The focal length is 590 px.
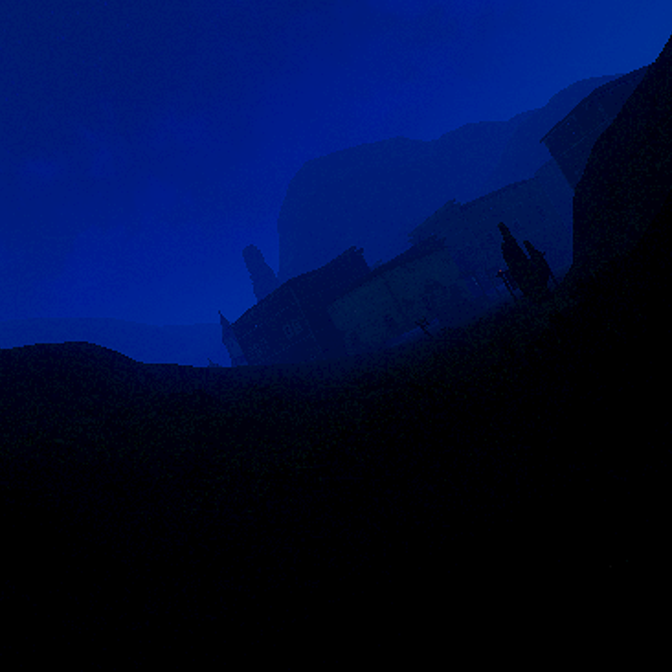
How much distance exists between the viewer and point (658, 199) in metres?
20.5

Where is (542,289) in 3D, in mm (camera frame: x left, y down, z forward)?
(-8994, -2154, 27806)

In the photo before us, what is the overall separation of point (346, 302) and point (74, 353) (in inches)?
1350

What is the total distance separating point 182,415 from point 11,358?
12397 mm

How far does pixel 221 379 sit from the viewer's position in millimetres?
42948

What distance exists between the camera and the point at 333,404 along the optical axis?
26.4 metres

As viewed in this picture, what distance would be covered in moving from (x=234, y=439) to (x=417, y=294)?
4145 cm

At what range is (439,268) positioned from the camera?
62.5m

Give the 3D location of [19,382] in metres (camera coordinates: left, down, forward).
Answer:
(15.37, 2.37, 26.89)

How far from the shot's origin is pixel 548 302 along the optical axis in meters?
25.7

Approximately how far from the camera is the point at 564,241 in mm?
77712

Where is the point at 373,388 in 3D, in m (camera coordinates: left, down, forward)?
(-1.51, 2.21, 26.12)

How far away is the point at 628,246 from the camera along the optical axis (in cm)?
2120

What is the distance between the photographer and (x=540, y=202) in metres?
77.7

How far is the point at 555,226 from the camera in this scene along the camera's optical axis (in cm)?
7777
